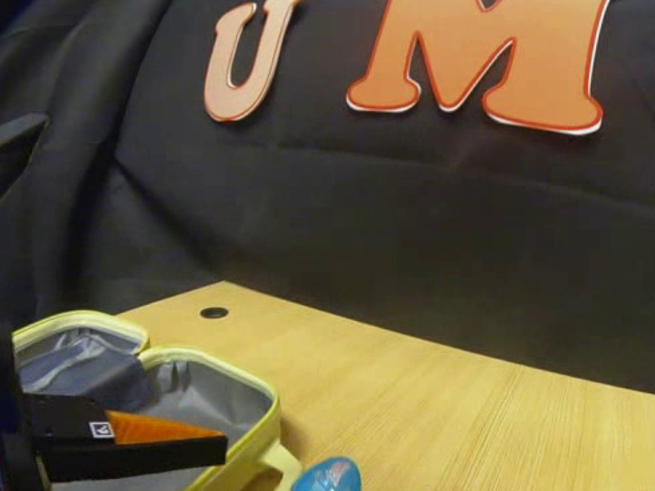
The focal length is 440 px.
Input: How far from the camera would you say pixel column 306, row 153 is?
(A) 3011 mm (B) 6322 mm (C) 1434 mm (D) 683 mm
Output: (D) 683 mm
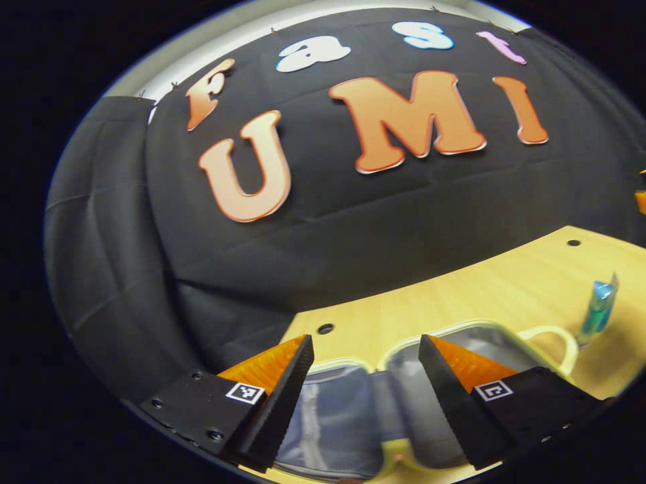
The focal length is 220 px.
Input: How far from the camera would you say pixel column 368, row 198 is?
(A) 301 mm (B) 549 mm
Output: (B) 549 mm
